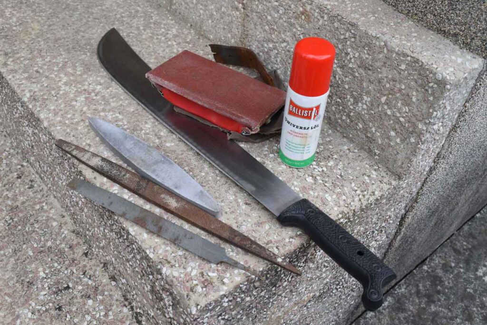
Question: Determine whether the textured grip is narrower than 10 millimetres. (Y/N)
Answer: N.

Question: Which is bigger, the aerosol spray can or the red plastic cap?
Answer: The aerosol spray can.

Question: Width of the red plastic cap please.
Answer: Approx. 41 millimetres.

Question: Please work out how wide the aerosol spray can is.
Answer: Approx. 44 millimetres.

